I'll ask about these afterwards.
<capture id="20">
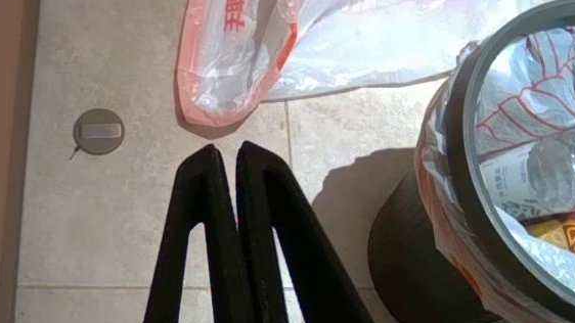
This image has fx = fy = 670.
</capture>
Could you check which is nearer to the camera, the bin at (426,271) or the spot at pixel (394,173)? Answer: The bin at (426,271), I think.
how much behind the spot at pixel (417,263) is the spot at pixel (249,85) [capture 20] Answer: I'd say 132 mm.
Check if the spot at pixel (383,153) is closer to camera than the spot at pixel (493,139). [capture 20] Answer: Nope
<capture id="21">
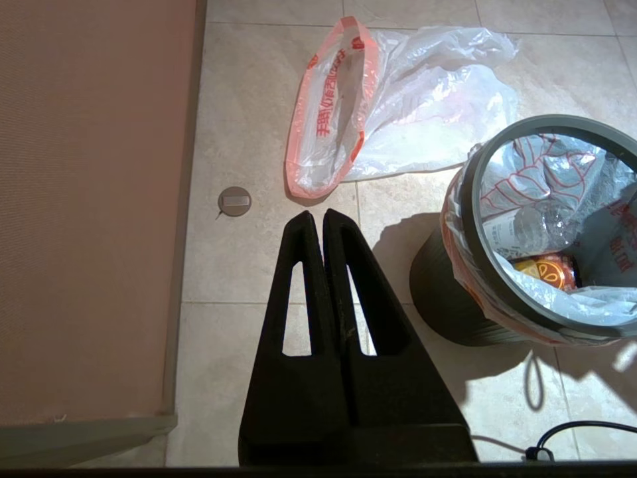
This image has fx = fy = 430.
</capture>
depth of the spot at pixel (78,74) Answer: About 356 mm.
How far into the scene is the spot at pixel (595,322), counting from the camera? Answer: About 440 mm from the camera.
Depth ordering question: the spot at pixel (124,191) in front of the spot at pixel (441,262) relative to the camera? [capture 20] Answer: Nope
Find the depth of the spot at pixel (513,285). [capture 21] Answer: I'd say 437 mm.
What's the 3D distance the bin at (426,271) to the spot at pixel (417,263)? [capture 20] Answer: Somewhere around 11 mm.
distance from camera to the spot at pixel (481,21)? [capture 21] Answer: The spot at pixel (481,21) sits about 1029 mm away.
